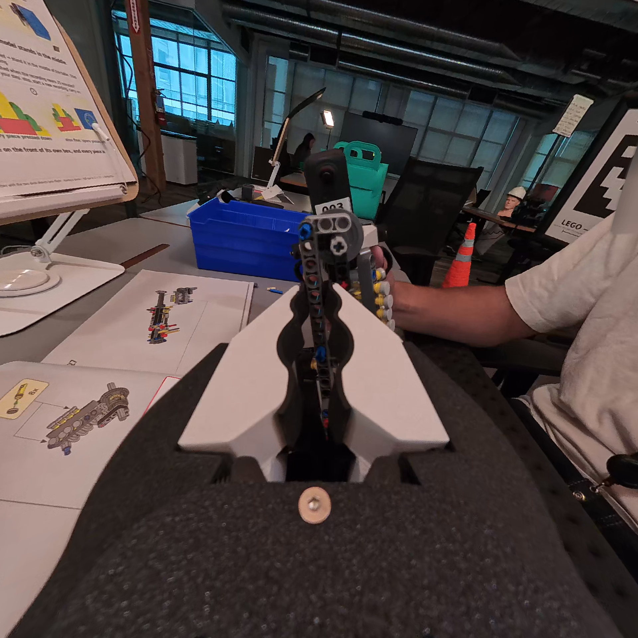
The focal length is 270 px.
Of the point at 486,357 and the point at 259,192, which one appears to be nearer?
the point at 486,357

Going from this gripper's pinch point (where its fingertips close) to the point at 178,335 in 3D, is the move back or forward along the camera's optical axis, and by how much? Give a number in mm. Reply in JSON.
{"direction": "forward", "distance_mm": 192}

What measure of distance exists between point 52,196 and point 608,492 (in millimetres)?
672

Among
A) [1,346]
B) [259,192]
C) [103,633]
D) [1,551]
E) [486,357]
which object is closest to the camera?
[103,633]

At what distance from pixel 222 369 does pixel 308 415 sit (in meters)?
0.207

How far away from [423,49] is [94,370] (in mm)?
6521

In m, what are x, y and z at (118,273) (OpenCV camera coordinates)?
(-0.338, -0.077, 0.452)

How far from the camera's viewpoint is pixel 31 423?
0.207 metres

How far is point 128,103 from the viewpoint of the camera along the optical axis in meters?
4.473

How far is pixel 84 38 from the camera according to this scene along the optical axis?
3807mm

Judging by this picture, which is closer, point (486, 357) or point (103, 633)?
point (103, 633)

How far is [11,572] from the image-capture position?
15.0 cm

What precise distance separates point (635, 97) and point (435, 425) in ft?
2.938

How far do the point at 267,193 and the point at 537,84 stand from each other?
6.059m

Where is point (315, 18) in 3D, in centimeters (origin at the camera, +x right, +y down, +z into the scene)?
(-5.1, -484.1, 430.7)

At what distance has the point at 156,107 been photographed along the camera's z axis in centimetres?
346.3

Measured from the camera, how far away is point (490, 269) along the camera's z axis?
12.252 feet

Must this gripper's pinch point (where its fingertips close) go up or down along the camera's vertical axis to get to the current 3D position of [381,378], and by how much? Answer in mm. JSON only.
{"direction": "down", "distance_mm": 33}

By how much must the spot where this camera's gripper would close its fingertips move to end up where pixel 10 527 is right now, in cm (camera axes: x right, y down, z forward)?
(-18.9, 14.2, 1.1)

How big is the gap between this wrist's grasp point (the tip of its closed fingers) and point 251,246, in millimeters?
397

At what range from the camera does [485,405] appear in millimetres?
316

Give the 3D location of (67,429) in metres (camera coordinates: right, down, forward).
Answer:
(-0.199, 0.087, 0.212)

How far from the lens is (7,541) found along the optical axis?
0.521 feet

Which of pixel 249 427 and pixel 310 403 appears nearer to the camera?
pixel 249 427

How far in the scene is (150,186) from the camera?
3917mm

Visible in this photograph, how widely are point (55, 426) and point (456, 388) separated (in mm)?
287

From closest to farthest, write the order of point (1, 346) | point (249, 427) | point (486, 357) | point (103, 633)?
point (103, 633) < point (249, 427) < point (1, 346) < point (486, 357)
